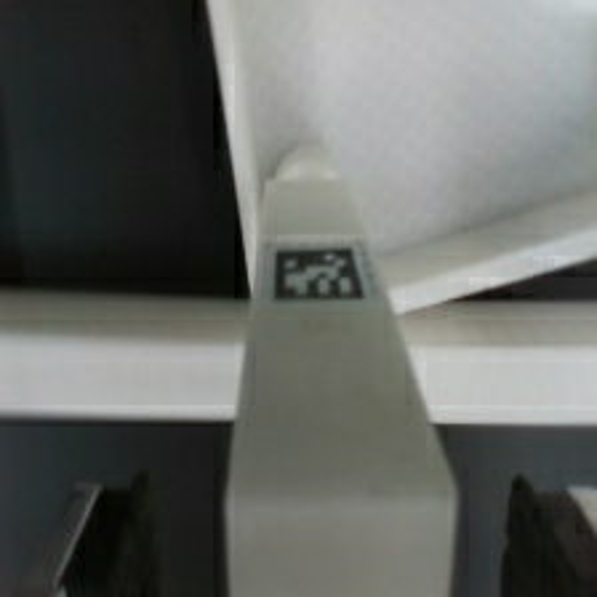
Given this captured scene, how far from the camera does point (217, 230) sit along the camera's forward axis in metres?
0.195

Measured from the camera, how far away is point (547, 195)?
0.193 m

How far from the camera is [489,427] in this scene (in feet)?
0.715

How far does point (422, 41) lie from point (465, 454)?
0.395 ft

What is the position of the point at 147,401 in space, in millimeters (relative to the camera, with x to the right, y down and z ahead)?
(-66, 26, 179)

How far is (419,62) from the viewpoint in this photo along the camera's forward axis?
180 mm

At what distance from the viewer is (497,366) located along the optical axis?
0.179 metres

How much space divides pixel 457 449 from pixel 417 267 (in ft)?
0.236

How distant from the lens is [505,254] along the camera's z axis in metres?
0.174

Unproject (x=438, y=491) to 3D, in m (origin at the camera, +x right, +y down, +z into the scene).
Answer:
(0.019, 0.015, 0.058)

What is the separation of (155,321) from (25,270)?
0.066 meters

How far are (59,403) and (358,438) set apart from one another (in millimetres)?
159

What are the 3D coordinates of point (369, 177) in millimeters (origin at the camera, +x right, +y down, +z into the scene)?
(30, -30, 190)

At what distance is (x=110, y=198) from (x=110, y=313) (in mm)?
29

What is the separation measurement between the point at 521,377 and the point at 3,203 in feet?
0.764

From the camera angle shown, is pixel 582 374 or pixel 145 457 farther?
pixel 145 457

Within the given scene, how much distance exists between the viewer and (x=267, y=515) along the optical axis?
0.191 feet

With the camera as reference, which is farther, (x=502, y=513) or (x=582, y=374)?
(x=502, y=513)

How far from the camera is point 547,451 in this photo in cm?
22.2

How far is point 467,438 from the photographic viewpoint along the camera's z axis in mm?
219

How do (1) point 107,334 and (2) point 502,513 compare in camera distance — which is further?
(2) point 502,513
